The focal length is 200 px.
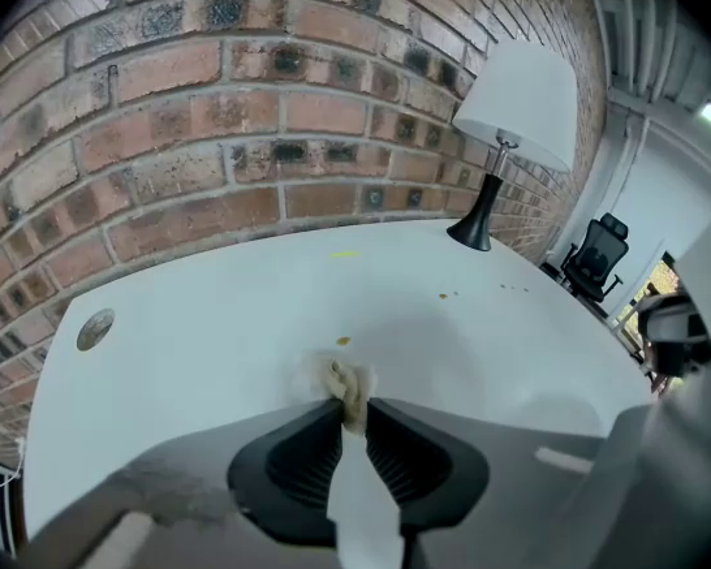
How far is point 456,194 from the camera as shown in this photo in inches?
17.30

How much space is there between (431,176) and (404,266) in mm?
243

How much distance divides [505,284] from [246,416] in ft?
1.18

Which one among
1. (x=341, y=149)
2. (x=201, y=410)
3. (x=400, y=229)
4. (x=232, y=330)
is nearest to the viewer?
(x=201, y=410)

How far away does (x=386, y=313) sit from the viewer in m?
0.19

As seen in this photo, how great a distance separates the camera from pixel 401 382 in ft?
0.44

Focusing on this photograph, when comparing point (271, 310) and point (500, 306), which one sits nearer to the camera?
point (271, 310)

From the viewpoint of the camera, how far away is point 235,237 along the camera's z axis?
0.820 feet

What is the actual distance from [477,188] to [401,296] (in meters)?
0.47

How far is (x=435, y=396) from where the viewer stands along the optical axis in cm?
12.7

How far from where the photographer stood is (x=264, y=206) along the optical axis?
0.25m

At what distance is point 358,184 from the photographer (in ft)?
1.00

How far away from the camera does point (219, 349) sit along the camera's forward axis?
131mm

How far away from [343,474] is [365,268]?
203mm

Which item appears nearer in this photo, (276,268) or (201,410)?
(201,410)

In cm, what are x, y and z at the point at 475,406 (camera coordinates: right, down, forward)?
(9.4, 9.2, 12.2)

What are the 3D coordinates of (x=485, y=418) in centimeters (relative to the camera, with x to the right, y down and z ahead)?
(10.0, 9.9, 11.5)

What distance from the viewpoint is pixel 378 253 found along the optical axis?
10.79 inches

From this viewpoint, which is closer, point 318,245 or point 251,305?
point 251,305

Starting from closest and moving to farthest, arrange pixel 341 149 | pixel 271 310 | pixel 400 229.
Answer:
pixel 271 310 → pixel 341 149 → pixel 400 229

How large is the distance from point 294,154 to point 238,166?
0.07m

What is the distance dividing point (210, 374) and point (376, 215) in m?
0.35

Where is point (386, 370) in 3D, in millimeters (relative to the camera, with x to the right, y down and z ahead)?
(24, 65, 140)
